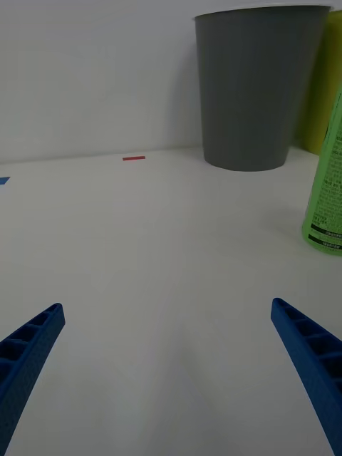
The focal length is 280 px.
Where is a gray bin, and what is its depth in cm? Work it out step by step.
Location: (256, 85)
Edges: (262, 7), (272, 169)
Size in the image = √((272 - 262)² + (169 - 7)²) = 162 px
True size ≈ 23.3 cm
Distance from the camera = focal length · true size / size in the image = 280 · 23.3 / 162 = 40.3 cm
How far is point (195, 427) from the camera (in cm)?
14.7
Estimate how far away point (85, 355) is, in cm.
18.9
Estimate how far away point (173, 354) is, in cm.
18.6
